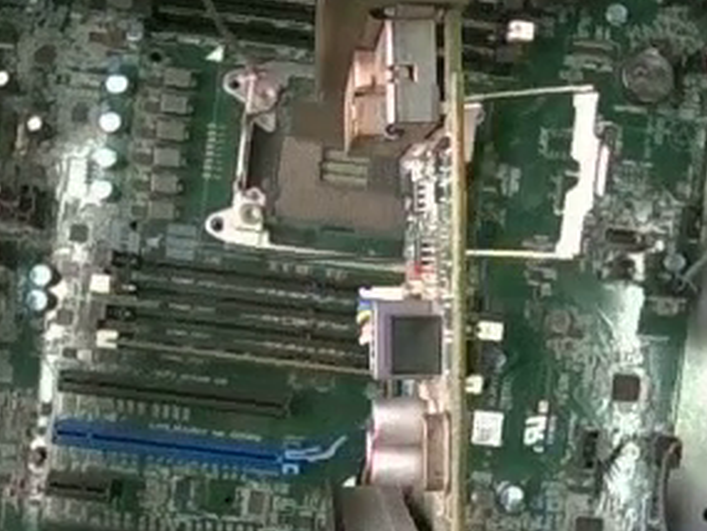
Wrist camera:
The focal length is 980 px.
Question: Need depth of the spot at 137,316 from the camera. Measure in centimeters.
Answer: Roughly 37.7 cm from the viewpoint.

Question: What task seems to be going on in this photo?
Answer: The robot or gripper seems to be working on a computer circuit board, perhaps assembling or inspecting it.

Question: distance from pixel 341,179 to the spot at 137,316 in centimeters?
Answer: About 9.5 cm, straight-line.

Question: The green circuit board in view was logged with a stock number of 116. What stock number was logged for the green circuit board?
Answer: Stock number 116

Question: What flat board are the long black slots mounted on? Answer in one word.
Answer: Motherboard

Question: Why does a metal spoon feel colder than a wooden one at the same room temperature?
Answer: Metal conducts heat away from your hand faster than wood does.

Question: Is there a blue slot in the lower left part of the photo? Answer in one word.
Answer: Yes

